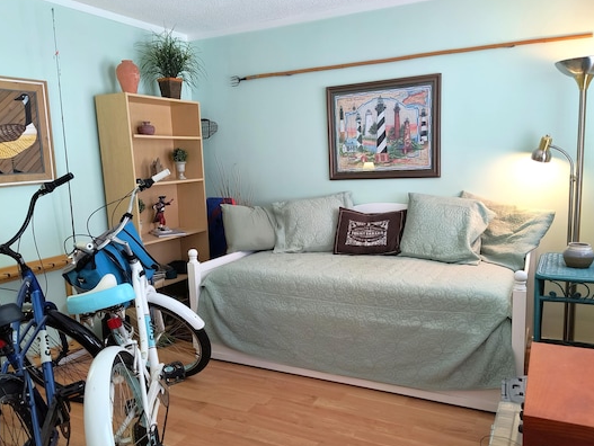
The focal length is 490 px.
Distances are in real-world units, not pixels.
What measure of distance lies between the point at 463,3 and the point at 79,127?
2.67m

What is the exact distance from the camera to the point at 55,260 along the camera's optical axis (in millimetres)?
3141

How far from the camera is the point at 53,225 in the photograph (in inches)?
127

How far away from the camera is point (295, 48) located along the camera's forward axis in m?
3.80

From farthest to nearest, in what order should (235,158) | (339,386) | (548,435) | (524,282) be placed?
1. (235,158)
2. (339,386)
3. (524,282)
4. (548,435)

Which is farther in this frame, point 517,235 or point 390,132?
point 390,132

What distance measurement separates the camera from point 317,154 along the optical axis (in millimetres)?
3812

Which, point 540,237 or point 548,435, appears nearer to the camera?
point 548,435

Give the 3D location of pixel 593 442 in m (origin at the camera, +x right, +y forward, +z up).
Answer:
(0.56, 0.90, -0.41)

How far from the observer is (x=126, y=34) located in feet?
12.2

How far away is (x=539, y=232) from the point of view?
9.28 ft

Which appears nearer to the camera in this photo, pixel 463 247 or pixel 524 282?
pixel 524 282

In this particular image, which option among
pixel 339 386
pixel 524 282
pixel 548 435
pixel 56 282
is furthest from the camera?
pixel 56 282

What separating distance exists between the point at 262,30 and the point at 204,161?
1.21 meters

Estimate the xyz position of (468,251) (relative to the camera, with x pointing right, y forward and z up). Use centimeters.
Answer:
(101, 287, -17)

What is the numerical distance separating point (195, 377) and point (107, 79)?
2177 millimetres

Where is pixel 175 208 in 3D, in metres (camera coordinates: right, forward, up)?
(-1.00, 4.09, 0.11)

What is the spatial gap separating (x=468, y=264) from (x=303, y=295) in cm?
99

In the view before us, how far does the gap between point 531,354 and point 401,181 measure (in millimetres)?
2405

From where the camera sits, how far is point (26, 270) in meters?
1.78

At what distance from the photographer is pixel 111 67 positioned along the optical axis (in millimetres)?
3594

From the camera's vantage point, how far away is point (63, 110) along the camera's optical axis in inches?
129

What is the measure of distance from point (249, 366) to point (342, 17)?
2.52 meters
